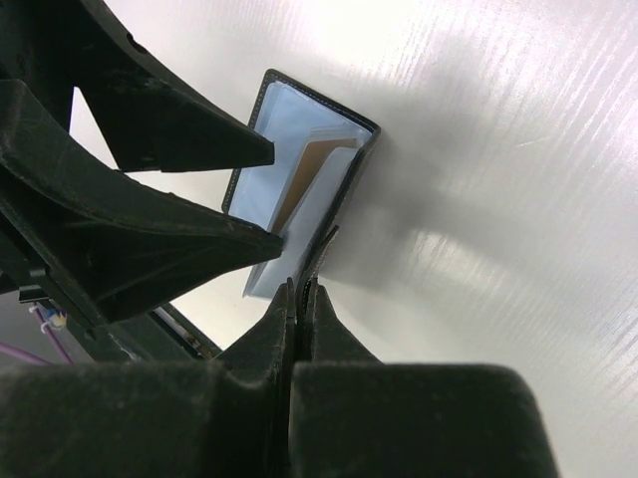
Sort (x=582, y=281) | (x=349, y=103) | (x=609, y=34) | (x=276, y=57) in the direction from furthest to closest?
1. (x=276, y=57)
2. (x=349, y=103)
3. (x=582, y=281)
4. (x=609, y=34)

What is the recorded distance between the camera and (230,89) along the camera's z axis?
0.868 ft

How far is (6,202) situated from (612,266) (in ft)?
0.702

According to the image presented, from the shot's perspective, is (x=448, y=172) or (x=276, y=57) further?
(x=276, y=57)

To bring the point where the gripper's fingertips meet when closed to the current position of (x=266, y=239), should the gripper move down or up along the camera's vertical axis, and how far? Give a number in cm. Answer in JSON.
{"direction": "up", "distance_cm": 2.0}

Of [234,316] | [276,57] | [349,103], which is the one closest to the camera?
[349,103]

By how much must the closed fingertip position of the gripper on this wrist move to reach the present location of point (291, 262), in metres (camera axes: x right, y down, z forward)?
(-0.007, -0.010, 0.027)

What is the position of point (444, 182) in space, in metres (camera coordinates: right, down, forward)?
(0.062, -0.030, 0.199)

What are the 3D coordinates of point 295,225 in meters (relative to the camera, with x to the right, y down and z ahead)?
(-0.011, -0.007, 0.171)

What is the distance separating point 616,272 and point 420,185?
0.095 m

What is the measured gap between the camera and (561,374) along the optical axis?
0.186 m

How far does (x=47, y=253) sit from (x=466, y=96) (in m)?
0.180

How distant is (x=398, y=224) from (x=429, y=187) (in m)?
0.027

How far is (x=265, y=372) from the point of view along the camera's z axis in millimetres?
68

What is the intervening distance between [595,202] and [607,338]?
0.200 ft

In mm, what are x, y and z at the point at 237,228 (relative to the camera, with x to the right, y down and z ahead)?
(-34, -5, 158)

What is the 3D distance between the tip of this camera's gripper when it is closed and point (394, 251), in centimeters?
8.7

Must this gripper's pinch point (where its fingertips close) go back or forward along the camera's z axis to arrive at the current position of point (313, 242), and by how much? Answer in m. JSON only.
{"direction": "forward", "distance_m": 0.019}

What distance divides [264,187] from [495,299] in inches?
5.94

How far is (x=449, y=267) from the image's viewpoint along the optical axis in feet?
0.676

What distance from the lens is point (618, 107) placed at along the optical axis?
155 millimetres

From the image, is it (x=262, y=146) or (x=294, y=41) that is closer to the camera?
(x=262, y=146)

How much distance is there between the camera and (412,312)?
0.223 metres

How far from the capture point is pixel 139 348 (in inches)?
15.78

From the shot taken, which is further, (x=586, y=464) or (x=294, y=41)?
(x=294, y=41)

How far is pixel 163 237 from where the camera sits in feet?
0.473

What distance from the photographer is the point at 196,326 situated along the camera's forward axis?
33.8cm
